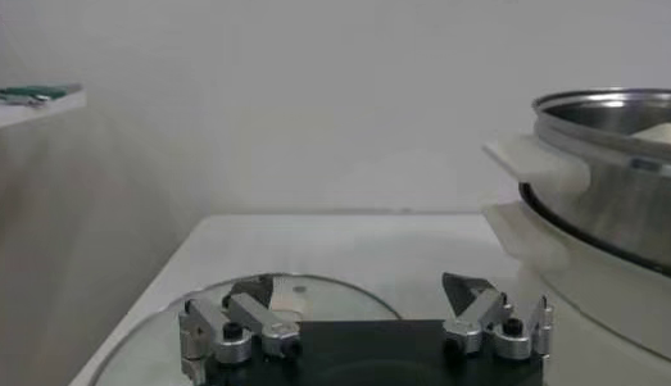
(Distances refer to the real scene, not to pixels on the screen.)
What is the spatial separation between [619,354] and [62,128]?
2.421 ft

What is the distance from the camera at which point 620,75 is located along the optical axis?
0.59 meters

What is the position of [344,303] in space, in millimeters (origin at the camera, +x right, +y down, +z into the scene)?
(10, 117, 450)

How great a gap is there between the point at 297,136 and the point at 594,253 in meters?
0.45

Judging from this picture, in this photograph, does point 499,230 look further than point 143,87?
No

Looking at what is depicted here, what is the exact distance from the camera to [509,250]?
0.985 ft

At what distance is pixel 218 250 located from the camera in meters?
0.57

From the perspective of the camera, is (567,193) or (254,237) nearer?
(567,193)

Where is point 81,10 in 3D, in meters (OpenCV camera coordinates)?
(-0.357, -0.255, 0.581)

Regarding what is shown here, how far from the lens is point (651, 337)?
0.810 ft

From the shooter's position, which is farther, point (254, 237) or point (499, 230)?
point (254, 237)

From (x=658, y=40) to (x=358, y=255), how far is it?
50.8 centimetres

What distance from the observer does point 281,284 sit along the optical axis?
18.73 inches

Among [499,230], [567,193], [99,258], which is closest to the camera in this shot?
[567,193]

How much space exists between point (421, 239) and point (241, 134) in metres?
0.31

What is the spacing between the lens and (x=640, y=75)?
586 mm

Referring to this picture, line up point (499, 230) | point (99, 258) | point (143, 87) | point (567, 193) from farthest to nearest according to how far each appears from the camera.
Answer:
point (99, 258)
point (143, 87)
point (499, 230)
point (567, 193)

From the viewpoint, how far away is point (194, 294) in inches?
18.79

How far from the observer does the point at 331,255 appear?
551mm

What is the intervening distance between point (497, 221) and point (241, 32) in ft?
1.43

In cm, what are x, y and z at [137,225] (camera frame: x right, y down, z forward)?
(-32.8, 5.3, 70.1)

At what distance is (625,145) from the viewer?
0.771ft

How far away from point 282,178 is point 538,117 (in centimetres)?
42.2
